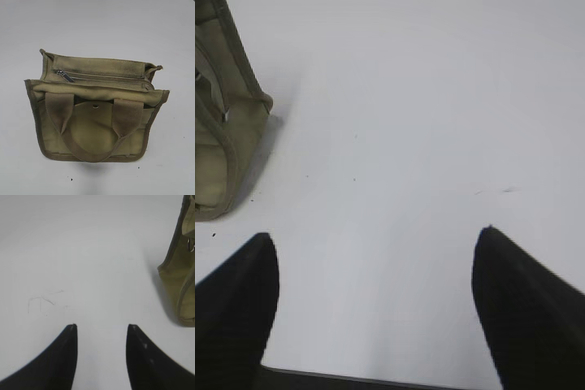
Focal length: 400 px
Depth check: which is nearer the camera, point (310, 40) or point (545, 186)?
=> point (545, 186)
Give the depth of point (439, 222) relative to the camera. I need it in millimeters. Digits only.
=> 374
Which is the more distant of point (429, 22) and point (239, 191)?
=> point (429, 22)
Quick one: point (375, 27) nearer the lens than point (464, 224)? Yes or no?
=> no
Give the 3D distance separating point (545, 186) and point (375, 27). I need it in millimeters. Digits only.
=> 304
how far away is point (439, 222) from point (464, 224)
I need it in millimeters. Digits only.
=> 23
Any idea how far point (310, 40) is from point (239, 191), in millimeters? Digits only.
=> 235
